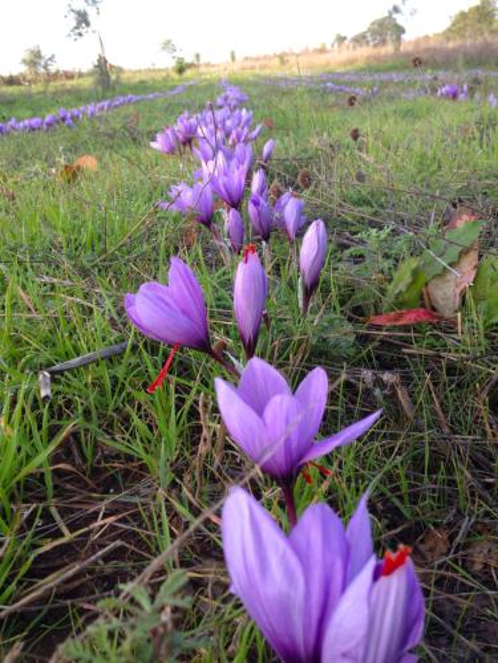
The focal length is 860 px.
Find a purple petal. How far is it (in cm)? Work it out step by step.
Position in the image: (320, 569)
Edges: (318, 659), (322, 504)
Size in pixels = √((322 − 318)² + (659 − 504)²) = 155 px
Actual size ≈ 4.3 cm
Depth = focal length × actual size / size in pixels = 860 × 4.3 / 155 = 23.9 cm
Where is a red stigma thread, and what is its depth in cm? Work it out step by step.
Position in the image: (164, 370)
Edges: (150, 393), (178, 344)
Size in pixels = √((178 − 150)² + (393 − 344)²) = 56 px
Actual size ≈ 2.2 cm
Depth = focal length × actual size / size in pixels = 860 × 2.2 / 56 = 33.8 cm
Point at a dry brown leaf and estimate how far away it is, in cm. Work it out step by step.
Position in the image: (460, 275)
Edges: (442, 314), (470, 212)
Size in pixels = √((470 − 442)² + (314 − 212)²) = 106 px
Actual size ≈ 5.8 cm
Depth = focal length × actual size / size in pixels = 860 × 5.8 / 106 = 47.1 cm
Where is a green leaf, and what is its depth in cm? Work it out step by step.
Position in the image: (449, 248)
Edges: (424, 271), (484, 222)
Size in pixels = √((484 − 424)² + (271 − 222)²) = 77 px
Actual size ≈ 4.4 cm
Depth = focal length × actual size / size in pixels = 860 × 4.4 / 77 = 49.1 cm
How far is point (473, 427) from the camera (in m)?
0.39
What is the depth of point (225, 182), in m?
0.51
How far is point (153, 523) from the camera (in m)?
0.36
